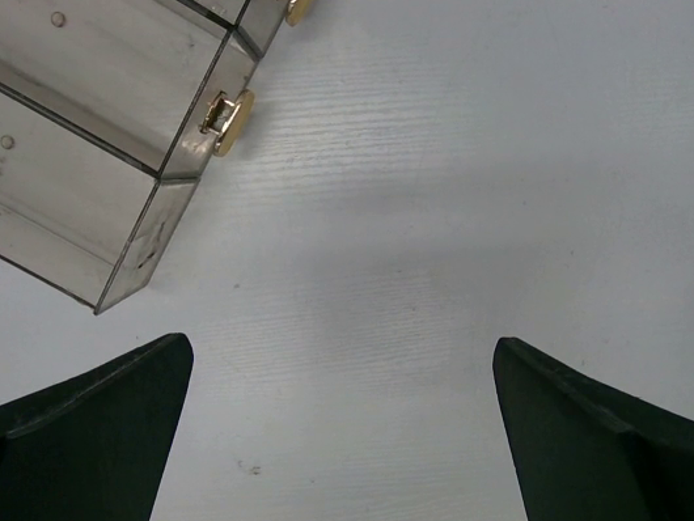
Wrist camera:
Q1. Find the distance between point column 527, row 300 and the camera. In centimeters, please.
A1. ~32 centimeters.

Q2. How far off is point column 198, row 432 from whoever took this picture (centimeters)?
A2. ~34 centimeters.

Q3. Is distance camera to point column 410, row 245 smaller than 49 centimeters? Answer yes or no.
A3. Yes.

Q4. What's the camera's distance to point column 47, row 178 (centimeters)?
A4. ~32 centimeters.

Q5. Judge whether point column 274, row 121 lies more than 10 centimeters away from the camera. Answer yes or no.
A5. Yes.

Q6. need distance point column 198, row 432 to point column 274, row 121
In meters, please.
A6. ~0.21 meters.

